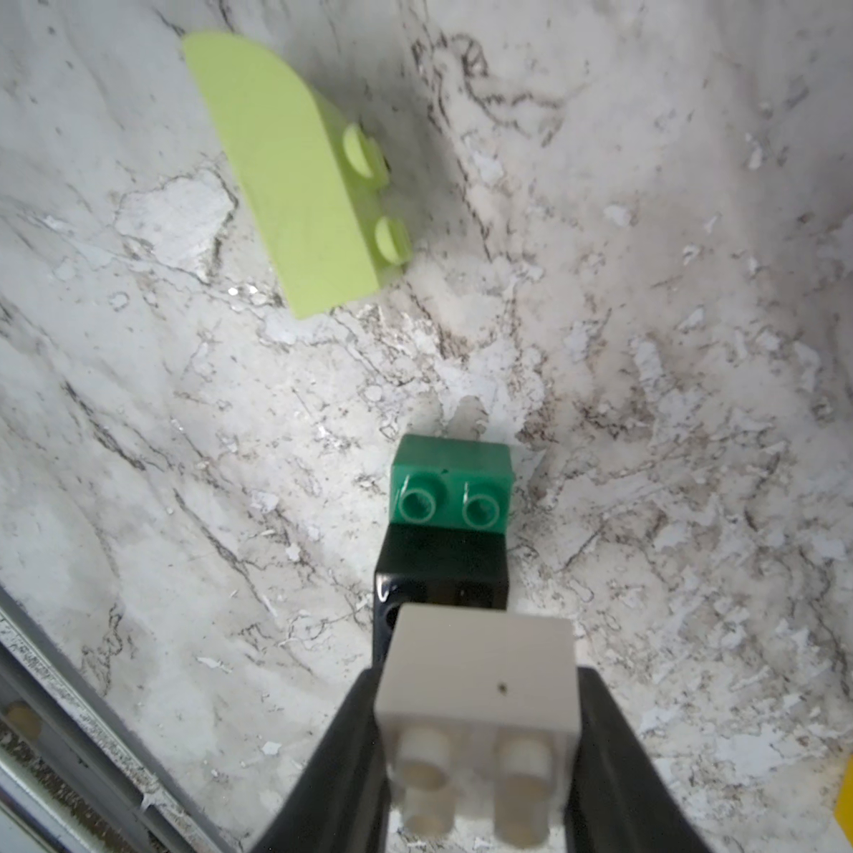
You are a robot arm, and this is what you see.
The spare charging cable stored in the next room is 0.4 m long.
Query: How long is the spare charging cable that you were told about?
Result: 0.4 m
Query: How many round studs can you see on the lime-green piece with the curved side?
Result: Two studs
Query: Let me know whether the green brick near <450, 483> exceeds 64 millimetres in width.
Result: nope
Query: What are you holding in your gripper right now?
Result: I'm holding a whitish toy brick between my gripper's dark fingers.
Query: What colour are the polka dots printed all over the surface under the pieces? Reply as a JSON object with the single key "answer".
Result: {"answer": "The surface isn't polka-dotted; it is pale with a marble-like pattern of darker veins."}
